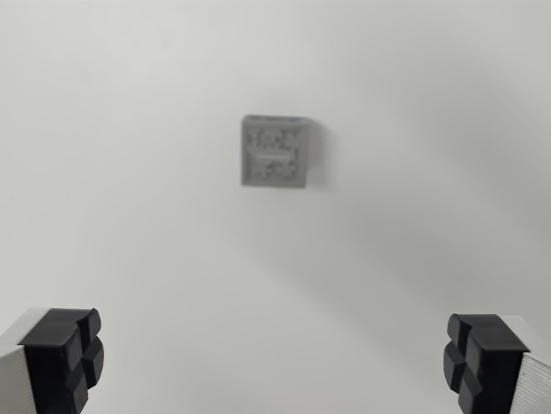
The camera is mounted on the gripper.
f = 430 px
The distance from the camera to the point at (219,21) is 37.8 centimetres.
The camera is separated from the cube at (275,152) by 35.5 centimetres.
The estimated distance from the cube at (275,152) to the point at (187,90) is 10.7 centimetres.
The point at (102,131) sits 40.3 centimetres from the camera.
